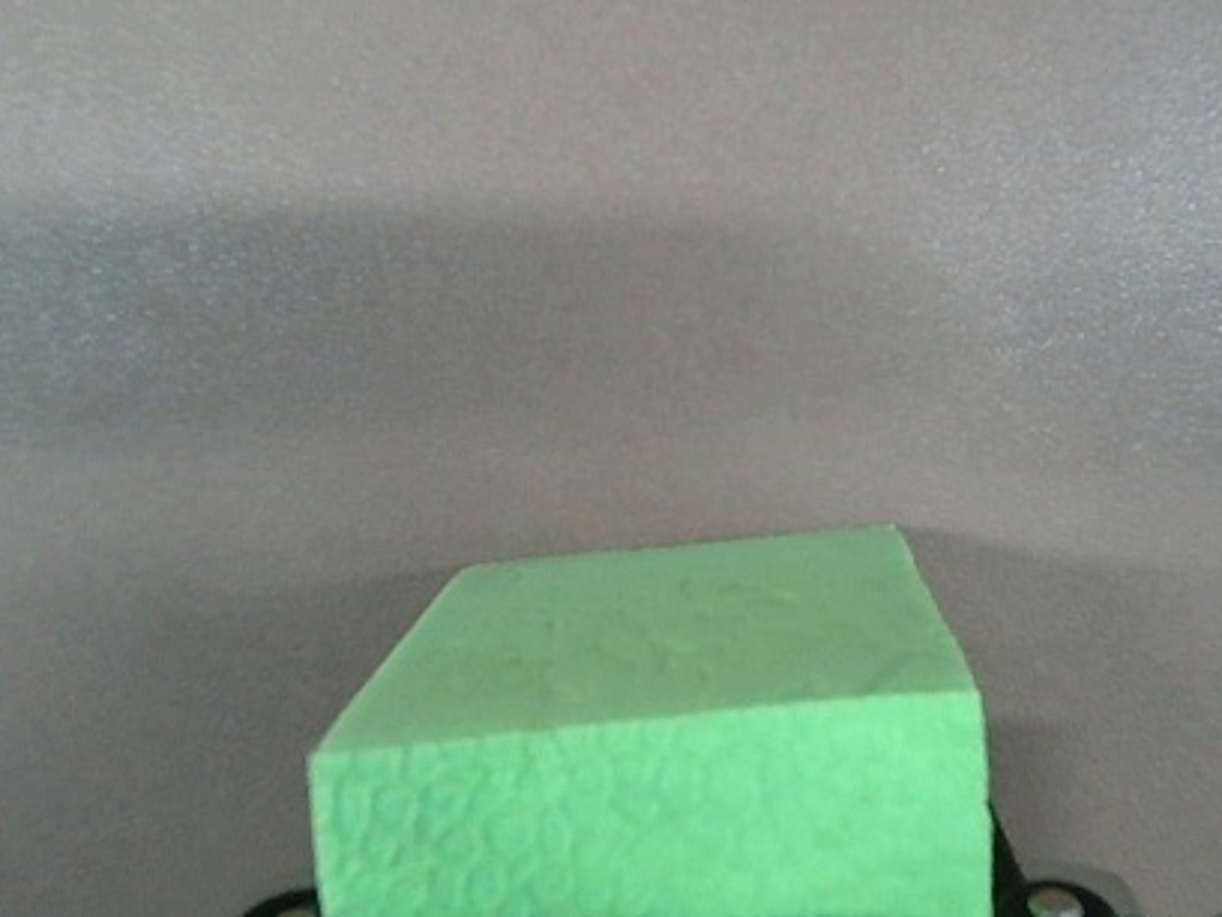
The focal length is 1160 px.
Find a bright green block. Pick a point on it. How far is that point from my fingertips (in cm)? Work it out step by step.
Where the fingertips would meet: at (704, 786), depth ≈ 16.4 cm
Bright green block: at (702, 747), depth ≈ 10.6 cm
Forward = object depth − fingertip depth = 10.6 − 16.4 = -5.8 cm
Right of the fingertips ≈ 0.4 cm
Down from the fingertips ≈ -2.5 cm
Distance = √(forward² + right² + down²) = √((-5.8)² + 0.4² + (-2.5)²) = 6.3 cm
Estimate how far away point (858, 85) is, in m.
0.157
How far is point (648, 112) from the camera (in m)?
0.158
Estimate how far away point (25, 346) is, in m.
0.160
